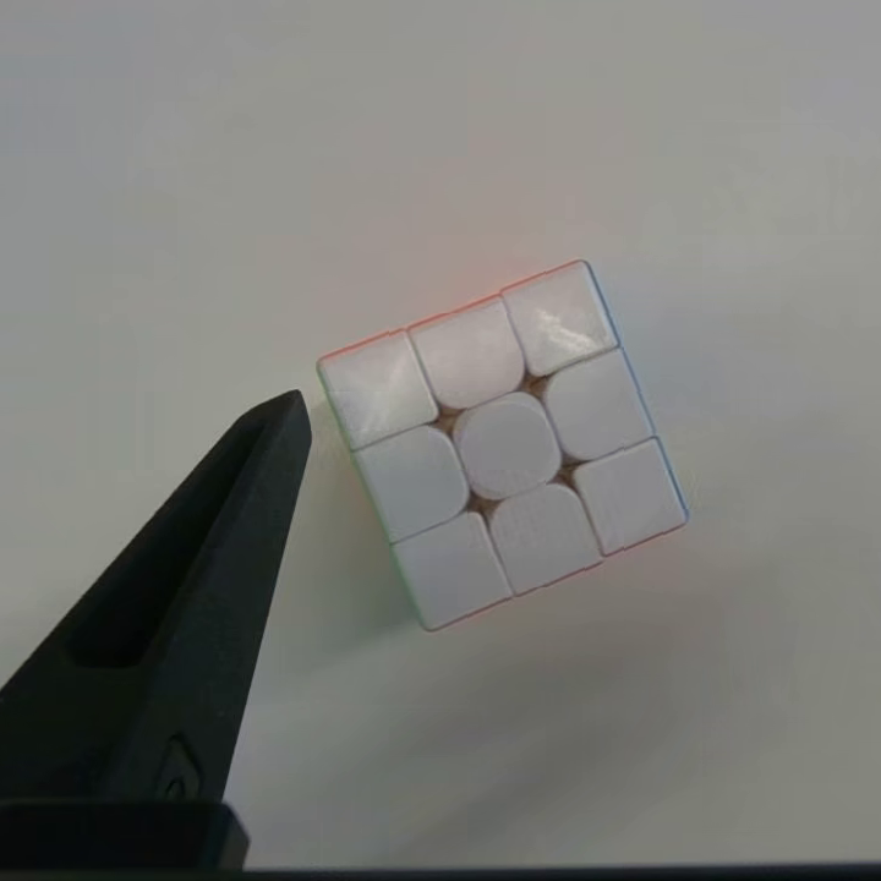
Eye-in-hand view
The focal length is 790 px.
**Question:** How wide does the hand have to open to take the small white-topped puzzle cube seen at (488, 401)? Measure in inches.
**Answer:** 2.2 in

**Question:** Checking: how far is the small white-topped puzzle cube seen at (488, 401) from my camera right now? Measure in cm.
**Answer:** 15.1 cm

